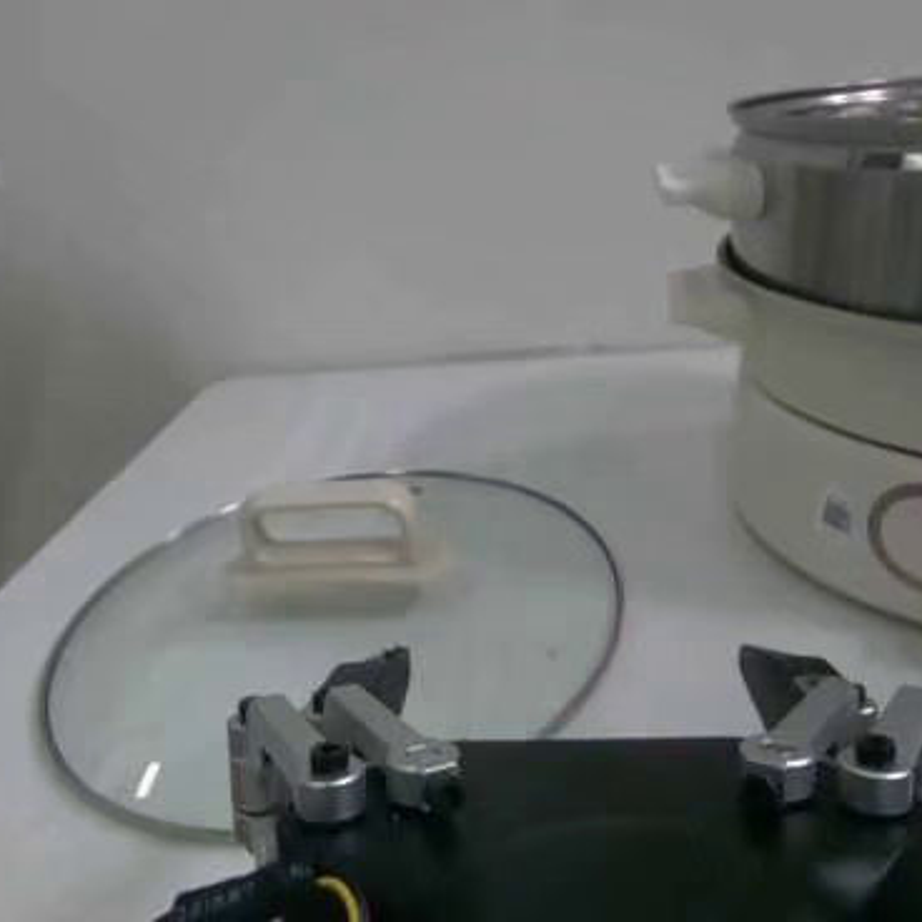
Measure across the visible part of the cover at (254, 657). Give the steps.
True size ≈ 28.3 cm
Edge pixels: (43, 723), (608, 549)
Size in the image = √((608 - 43)² + (723 - 549)²) = 591 px
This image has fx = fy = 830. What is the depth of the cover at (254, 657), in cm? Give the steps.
Depth = focal length × true size / size in the image = 830 × 28.3 / 591 = 39.7 cm
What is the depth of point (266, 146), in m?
0.680
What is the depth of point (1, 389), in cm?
78.3
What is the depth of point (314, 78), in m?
0.656
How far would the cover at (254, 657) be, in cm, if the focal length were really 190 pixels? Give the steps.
Depth = focal length × true size / size in the image = 190 × 28.3 / 591 = 9.1 cm
